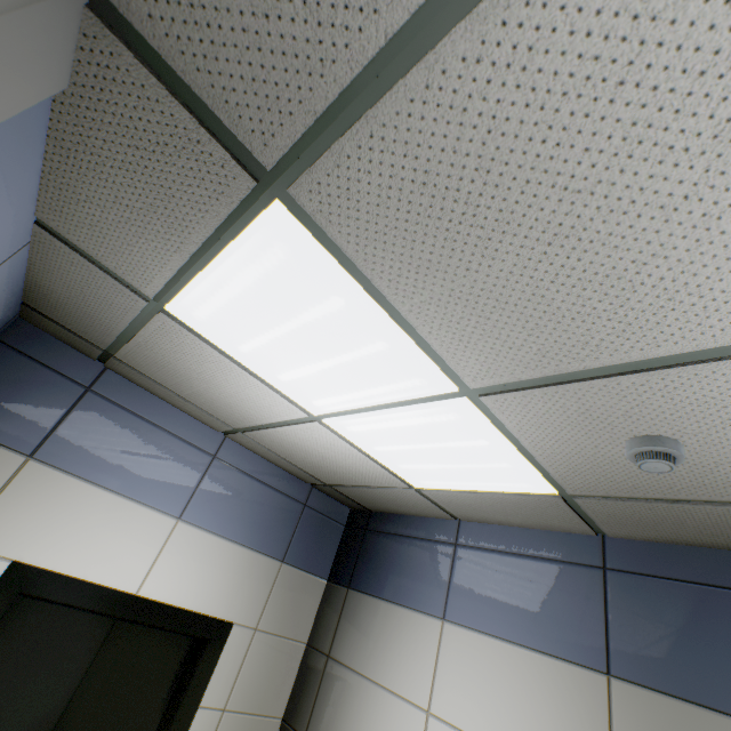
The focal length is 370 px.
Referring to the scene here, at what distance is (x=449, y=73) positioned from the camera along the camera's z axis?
65 centimetres

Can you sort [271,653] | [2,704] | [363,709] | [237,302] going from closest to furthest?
[237,302] → [2,704] → [363,709] → [271,653]

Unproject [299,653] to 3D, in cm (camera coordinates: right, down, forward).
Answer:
(-56, 247, 313)

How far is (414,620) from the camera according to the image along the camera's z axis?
2688 mm

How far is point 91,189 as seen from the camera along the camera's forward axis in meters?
1.17

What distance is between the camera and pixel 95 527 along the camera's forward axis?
235 centimetres

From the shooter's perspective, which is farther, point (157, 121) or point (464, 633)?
point (464, 633)

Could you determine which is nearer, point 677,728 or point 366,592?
point 677,728

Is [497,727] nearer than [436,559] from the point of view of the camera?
Yes

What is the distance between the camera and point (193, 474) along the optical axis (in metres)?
2.82

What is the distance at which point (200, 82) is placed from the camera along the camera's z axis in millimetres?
797

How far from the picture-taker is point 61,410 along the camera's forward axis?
2.35m

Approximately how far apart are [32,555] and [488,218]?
295cm

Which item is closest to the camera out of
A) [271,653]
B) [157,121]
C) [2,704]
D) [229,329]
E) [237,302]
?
[157,121]

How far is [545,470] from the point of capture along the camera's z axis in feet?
5.88

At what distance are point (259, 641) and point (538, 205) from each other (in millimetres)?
3542

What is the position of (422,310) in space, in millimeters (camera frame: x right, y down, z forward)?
(178, -174, 1148)

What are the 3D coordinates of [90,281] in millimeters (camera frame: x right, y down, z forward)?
(-1241, -379, 1651)

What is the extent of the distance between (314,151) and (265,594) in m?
3.31

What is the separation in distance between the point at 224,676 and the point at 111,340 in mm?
2543

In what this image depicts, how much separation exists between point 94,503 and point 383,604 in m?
2.23

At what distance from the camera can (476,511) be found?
8.50 feet

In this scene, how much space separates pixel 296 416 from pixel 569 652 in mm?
2010
